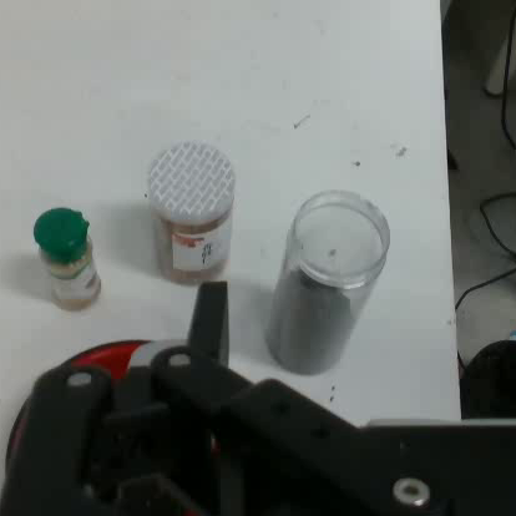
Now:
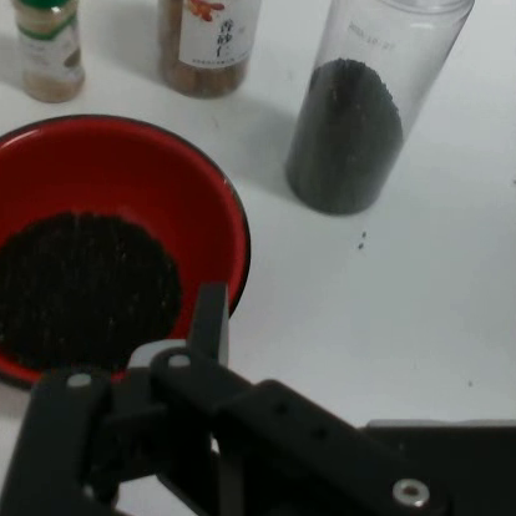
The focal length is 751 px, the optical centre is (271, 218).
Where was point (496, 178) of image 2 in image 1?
[434, 322]
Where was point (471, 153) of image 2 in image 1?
[413, 302]
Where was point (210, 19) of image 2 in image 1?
[194, 246]
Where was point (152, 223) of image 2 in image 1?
hidden
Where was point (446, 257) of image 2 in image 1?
[399, 400]
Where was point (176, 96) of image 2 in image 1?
[174, 287]
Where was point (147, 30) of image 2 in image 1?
[144, 229]
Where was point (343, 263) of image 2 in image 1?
hidden
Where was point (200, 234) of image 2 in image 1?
hidden
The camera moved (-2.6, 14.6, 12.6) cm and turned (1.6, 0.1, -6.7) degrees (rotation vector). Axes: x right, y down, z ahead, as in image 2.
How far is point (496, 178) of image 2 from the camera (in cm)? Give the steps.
In image 1: (434, 322)
Lens distortion: small
Without the rotation = (434, 322) rotated by (-1.6, -0.1, 6.7) degrees = (419, 362)
Disparity in y = 362 - 178 = 184 px
Pixels from centre = 362 - 218 = 144 px
Depth = (focal length * move down - pixels from centre * move ahead) / disparity = (751 * 14.6 - 144 * 12.6) / 184 = (10964.6 - 1814.4) / 184 = 9150.2 / 184 = 49.7 cm
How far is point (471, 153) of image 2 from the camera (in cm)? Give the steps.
In image 1: (413, 302)
Lens distortion: small
Without the rotation = (413, 302) rotated by (-1.6, -0.1, 6.7) degrees = (400, 339)
Disparity in y = 339 - 153 = 186 px
Pixels from centre = 339 - 218 = 121 px
Depth = (focal length * move down - pixels from centre * move ahead) / disparity = (751 * 14.6 - 121 * 12.6) / 186 = (10964.6 - 1524.6) / 186 = 9440 / 186 = 50.8 cm
